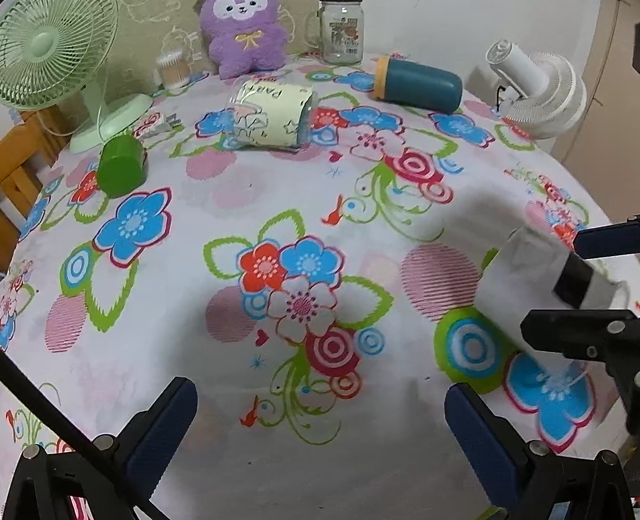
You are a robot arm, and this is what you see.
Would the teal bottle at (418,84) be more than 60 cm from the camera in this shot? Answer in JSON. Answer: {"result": false}
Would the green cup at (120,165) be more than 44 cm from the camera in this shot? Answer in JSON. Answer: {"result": false}
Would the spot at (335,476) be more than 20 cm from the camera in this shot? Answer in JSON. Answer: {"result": false}
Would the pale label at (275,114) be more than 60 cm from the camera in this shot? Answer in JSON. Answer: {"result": false}
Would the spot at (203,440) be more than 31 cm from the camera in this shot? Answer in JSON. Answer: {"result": false}
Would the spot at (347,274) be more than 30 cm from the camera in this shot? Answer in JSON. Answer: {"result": false}
